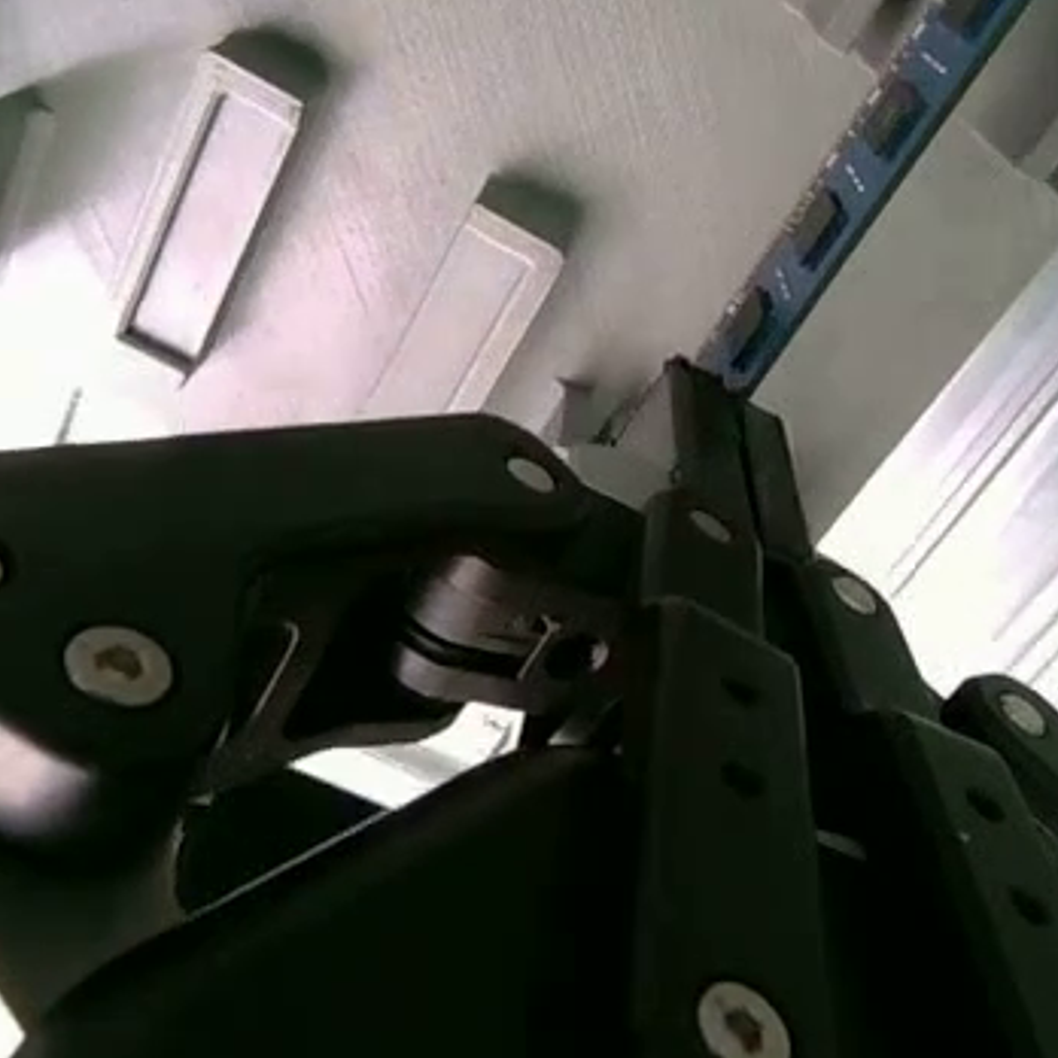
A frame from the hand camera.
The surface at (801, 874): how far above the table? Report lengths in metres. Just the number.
0.148
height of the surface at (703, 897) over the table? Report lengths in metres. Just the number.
0.154
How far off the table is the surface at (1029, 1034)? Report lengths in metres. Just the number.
0.158
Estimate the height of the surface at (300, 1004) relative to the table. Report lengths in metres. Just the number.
0.163
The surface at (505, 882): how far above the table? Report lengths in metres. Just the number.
0.150
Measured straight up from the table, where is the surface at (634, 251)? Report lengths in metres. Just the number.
0.000
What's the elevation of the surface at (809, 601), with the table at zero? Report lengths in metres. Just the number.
0.101
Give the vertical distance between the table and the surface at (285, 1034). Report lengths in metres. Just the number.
0.166
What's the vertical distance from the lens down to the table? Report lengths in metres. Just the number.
0.206
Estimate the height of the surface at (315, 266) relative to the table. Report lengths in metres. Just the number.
0.000
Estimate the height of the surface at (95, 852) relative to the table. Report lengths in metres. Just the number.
0.153
